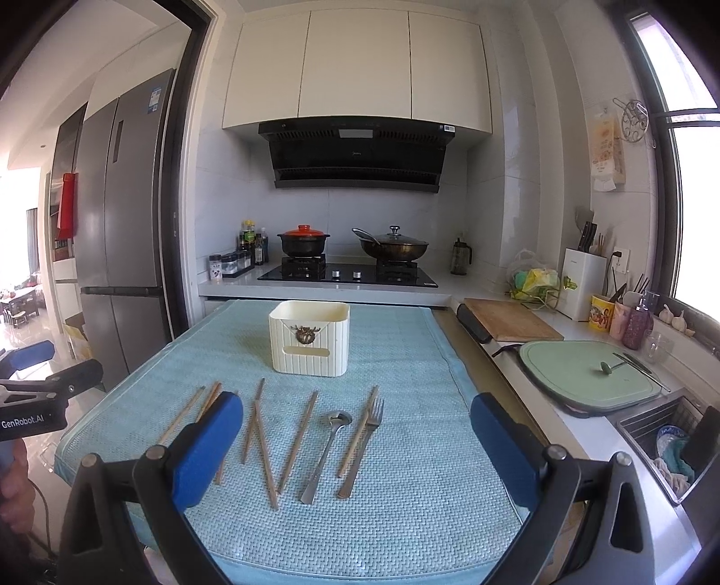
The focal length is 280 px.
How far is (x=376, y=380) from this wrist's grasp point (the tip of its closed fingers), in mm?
444

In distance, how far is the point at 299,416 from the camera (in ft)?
1.441

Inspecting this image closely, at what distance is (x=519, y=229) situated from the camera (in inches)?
38.13

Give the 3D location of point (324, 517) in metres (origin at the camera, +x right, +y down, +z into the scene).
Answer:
(-0.036, 0.242, 0.257)

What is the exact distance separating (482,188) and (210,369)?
1.339 metres

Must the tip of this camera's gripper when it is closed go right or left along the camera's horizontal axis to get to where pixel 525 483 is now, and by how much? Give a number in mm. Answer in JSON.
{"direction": "right", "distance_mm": 51}

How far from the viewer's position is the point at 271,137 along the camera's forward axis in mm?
1087

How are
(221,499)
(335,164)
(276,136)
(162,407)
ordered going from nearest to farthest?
(221,499) → (162,407) → (276,136) → (335,164)

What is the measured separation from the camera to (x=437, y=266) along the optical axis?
1.525 m

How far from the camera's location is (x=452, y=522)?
0.245m

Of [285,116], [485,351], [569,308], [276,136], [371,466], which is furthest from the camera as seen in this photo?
[276,136]

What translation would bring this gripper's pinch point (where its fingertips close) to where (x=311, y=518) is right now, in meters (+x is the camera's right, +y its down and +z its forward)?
(-0.053, 0.205, 0.125)

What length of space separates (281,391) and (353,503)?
10.75 inches

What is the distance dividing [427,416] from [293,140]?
1306 millimetres

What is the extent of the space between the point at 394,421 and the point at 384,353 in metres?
0.244

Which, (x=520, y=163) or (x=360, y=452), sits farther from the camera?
(x=520, y=163)

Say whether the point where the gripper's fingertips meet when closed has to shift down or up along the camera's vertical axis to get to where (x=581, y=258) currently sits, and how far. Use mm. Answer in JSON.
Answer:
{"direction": "up", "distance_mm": 219}

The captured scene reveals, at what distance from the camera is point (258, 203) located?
1.450 m

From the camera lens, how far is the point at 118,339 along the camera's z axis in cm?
108.6

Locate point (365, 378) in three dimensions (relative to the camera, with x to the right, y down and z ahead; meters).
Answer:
(0.020, 0.139, 0.561)

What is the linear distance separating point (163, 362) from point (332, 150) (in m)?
1.169

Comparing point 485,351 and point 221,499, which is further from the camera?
point 485,351

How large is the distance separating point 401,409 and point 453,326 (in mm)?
467

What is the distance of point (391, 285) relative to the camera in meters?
1.083

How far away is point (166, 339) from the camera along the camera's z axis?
3.436ft

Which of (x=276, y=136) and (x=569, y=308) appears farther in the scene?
(x=276, y=136)

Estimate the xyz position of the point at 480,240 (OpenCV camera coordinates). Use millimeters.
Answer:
(601, -341, 1203)
